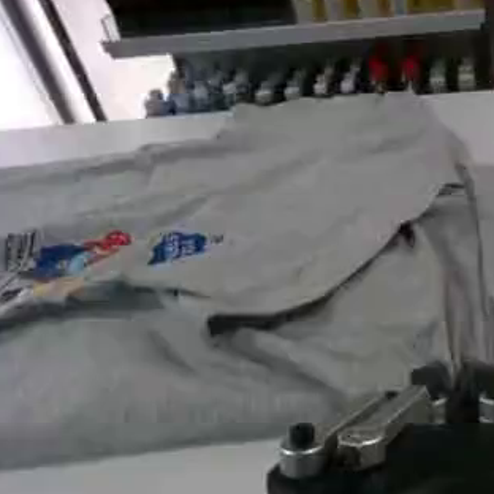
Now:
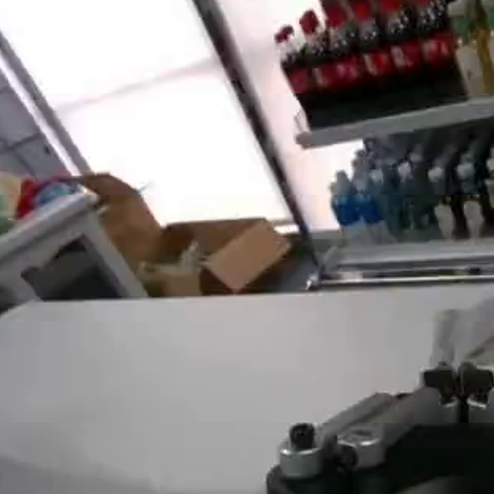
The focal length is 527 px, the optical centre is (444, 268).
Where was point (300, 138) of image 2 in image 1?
[106, 45]
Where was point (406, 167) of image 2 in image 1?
[231, 87]
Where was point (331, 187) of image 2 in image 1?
[146, 104]
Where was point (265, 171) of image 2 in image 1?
[40, 99]
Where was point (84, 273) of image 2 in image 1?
out of view
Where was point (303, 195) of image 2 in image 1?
hidden
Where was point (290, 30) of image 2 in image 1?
out of view
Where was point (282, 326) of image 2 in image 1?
[174, 131]
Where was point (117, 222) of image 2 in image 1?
out of view
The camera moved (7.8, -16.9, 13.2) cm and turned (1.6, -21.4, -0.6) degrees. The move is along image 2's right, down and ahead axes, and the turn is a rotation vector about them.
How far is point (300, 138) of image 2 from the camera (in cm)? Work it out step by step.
Match in image 1: (106, 45)
Lens distortion: too large to triangulate
Depth by eye ≈ 129.7 cm
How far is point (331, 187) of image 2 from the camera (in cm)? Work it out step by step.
Match in image 1: (146, 104)
Lens distortion: small
Without the rotation = (146, 104) rotated by (-1.6, 21.4, 0.6) degrees = (372, 137)
Parallax in y = 137 - 187 = -50 px
Pixels from centre = 137 - 268 = -131 px
Depth = (focal length × move down - pixels from centre × move ahead) / parallax = (527 × (-16.9) - (-131) × 13.2) / (-50) = (-8906.3 - (-1729.2)) / (-50) = -7177.1 / (-50) = 143.5 cm
